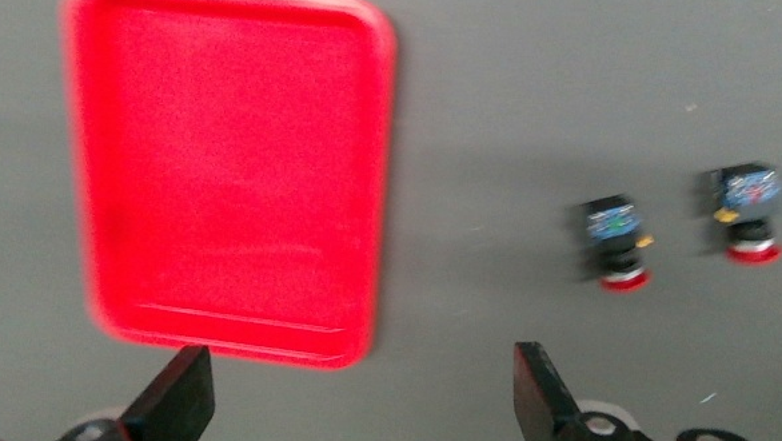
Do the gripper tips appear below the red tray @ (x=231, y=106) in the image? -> Yes.
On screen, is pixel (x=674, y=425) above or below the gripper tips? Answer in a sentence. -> In the image, pixel (x=674, y=425) is below the gripper tips.
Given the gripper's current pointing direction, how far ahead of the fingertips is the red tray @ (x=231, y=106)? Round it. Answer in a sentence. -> To be level with the red tray @ (x=231, y=106), the gripper must still advance 29 centimetres.
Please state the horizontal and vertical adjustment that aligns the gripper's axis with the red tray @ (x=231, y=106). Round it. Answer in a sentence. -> In the gripper frame, pointing the fingers straight at the red tray @ (x=231, y=106) calls for a shift of 13 centimetres to the left and 10 centimetres up.
